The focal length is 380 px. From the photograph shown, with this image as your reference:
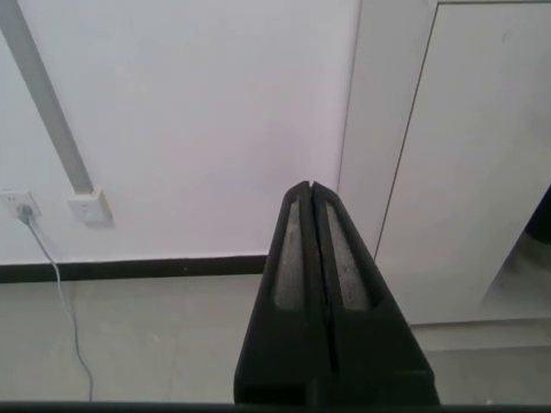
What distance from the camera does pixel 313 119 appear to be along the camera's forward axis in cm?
82.4

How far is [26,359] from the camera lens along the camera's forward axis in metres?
0.922

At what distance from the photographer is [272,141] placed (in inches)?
33.44

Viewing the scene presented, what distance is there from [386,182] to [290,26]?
0.362 m

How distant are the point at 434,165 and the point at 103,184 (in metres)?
0.729

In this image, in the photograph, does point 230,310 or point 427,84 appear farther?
point 230,310

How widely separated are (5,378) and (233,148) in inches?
31.03

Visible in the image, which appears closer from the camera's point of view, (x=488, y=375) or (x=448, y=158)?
(x=448, y=158)

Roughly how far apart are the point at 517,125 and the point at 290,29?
43.2 centimetres

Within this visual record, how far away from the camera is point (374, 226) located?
64.6cm

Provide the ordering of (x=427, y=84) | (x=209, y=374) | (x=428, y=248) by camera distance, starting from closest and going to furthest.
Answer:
(x=427, y=84) < (x=428, y=248) < (x=209, y=374)

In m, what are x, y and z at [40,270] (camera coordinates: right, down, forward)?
(-0.663, 0.180, 1.038)

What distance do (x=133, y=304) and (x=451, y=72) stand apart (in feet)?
3.123

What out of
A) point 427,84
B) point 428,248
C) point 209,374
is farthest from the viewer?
point 209,374

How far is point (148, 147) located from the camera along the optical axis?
2.746 feet

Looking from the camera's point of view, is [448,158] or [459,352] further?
[459,352]

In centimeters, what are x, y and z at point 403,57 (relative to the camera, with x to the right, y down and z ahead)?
(15.9, -18.6, 46.1)

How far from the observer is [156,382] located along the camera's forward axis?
35.30 inches

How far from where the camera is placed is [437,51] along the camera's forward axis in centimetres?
44.5

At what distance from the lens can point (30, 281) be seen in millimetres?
1062

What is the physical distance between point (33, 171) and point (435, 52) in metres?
0.858

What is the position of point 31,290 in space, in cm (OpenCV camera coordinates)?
(-69.9, 24.2, 105.2)

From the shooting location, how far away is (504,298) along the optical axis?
91.9 centimetres
